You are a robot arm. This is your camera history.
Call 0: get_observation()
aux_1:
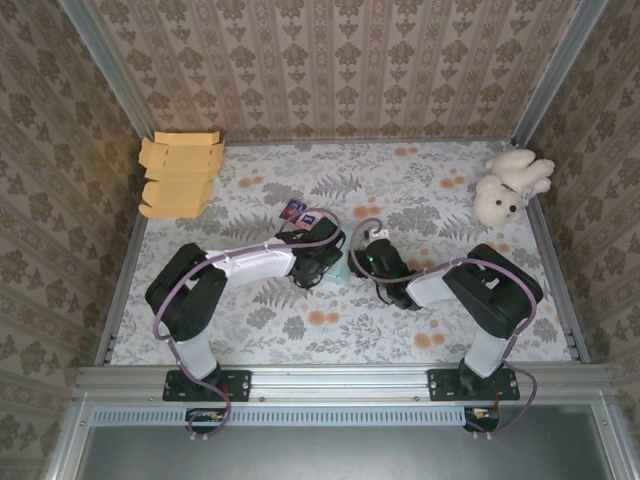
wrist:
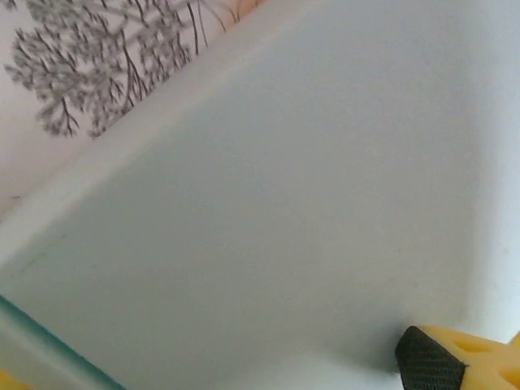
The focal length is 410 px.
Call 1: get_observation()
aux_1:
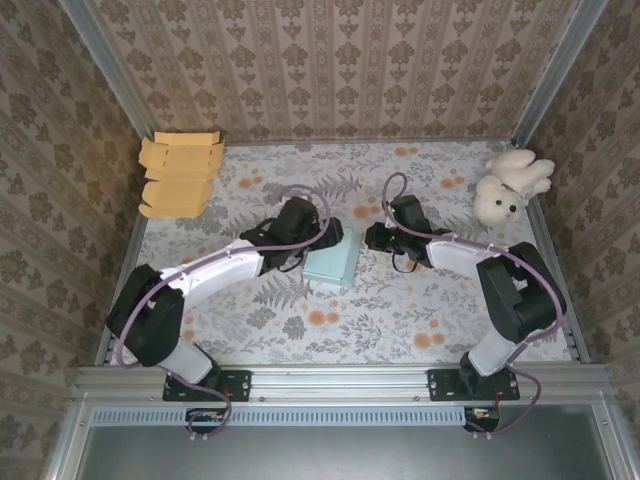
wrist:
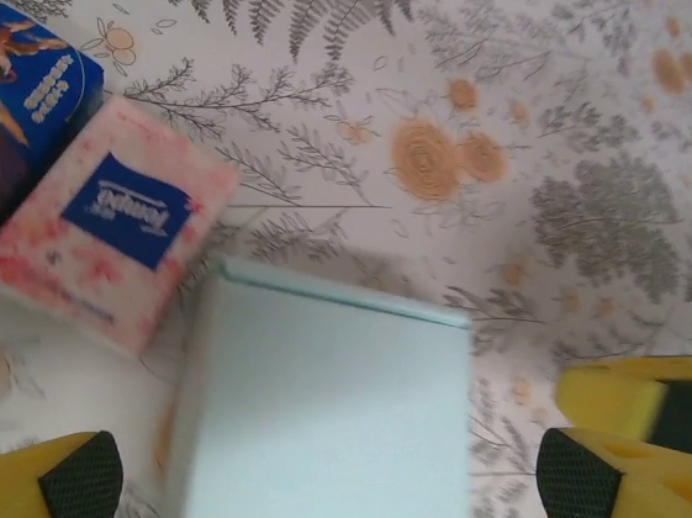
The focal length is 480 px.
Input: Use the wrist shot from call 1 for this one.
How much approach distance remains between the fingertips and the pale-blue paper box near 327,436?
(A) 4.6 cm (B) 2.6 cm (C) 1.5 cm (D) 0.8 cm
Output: A
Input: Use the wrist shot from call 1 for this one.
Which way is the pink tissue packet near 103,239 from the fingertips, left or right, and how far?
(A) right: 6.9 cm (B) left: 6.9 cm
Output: B
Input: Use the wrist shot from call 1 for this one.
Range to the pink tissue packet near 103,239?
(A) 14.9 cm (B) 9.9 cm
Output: A
